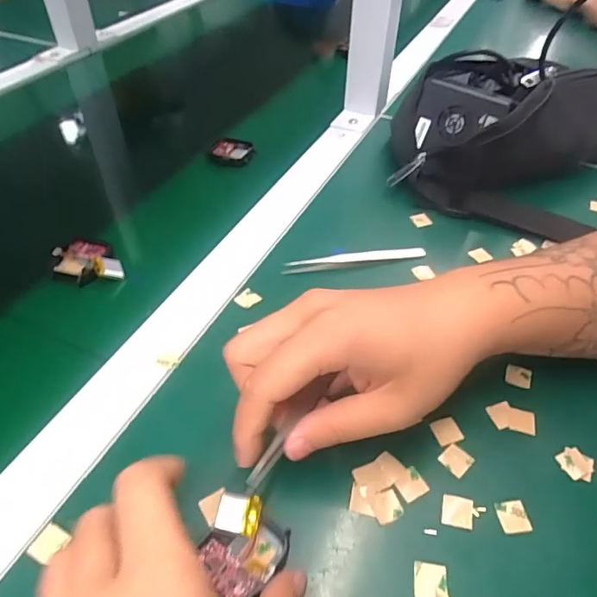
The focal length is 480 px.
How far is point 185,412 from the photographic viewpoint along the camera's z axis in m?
0.292

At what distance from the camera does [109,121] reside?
2.553 ft

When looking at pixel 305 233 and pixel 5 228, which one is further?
pixel 5 228

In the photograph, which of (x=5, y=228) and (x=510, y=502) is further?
(x=5, y=228)

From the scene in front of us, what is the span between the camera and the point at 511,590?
0.230m

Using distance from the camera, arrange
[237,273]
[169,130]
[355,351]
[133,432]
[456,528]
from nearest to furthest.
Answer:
[355,351] < [456,528] < [133,432] < [237,273] < [169,130]

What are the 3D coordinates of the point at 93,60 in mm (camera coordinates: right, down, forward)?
(-305, -354, 719)

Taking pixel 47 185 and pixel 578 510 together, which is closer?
pixel 578 510

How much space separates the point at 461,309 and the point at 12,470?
0.253m

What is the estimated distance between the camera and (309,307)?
235 mm

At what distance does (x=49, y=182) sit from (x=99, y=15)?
41.7 centimetres

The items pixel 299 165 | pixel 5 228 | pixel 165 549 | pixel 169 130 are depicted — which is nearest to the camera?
pixel 165 549

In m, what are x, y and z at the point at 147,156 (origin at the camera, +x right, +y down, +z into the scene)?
(-0.423, -0.396, 1.349)

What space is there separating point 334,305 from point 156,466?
0.105 meters

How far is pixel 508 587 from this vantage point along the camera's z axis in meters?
0.231

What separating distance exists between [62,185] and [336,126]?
0.745m

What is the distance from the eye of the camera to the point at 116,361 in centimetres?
31.2

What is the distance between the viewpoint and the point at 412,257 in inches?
15.28

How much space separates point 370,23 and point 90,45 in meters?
0.496

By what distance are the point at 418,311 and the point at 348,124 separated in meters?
0.366

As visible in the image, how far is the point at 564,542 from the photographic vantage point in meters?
0.248

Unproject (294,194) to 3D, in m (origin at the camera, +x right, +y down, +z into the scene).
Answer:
(-0.004, -0.097, 0.450)

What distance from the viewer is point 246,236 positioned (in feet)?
1.316
